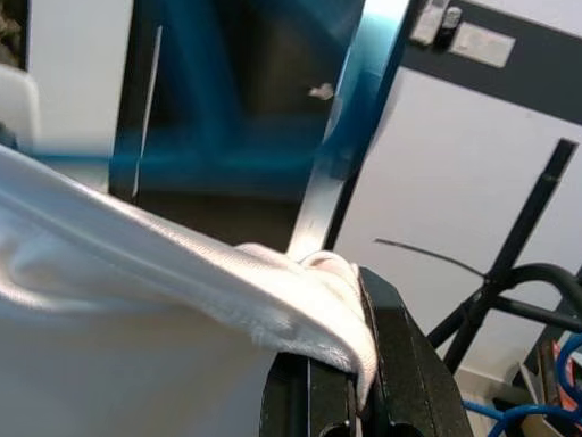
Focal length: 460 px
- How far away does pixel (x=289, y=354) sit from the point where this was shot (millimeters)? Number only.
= 75
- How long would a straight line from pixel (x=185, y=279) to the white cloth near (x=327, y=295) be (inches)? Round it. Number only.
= 1
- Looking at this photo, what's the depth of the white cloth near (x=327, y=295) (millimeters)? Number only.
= 78
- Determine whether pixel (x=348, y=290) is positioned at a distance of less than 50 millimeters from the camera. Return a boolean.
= False
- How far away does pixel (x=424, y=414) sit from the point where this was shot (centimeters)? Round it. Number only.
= 7
